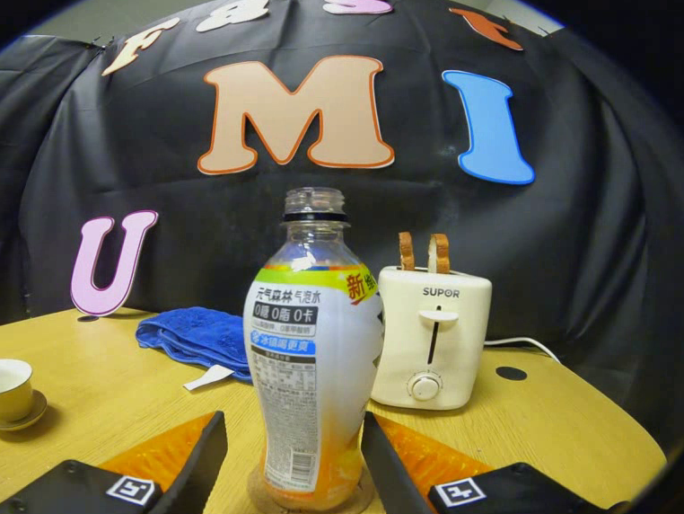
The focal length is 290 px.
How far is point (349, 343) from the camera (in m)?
0.10
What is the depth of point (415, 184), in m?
0.45
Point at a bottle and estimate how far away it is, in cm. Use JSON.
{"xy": [314, 320], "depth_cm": 9.7}
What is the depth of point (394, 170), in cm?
44.8
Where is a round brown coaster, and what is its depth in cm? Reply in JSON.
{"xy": [350, 509], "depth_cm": 14.1}
